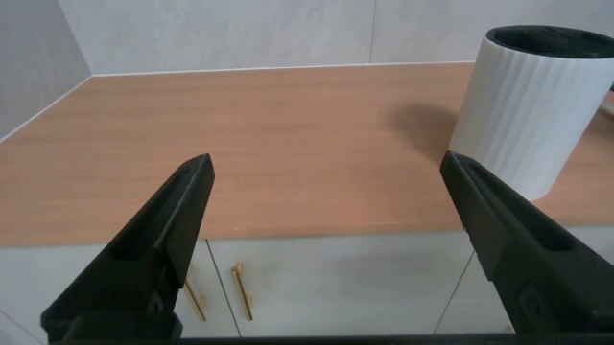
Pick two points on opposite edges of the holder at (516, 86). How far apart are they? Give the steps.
True span: about 15.2 cm
Edge pixels: (475, 62), (586, 128)
Span in the image = sqrt((586 - 475)^2 + (128 - 62)^2) = 129 px
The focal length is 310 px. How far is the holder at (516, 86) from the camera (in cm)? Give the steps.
Distance = focal length * true span / span in the image = 310 * 15.2 / 129 = 36.5 cm
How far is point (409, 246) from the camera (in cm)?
45.5
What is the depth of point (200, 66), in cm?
87.1
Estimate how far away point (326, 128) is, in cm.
60.5
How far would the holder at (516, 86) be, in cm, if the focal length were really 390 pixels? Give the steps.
Distance = focal length * true span / span in the image = 390 * 15.2 / 129 = 46.0 cm
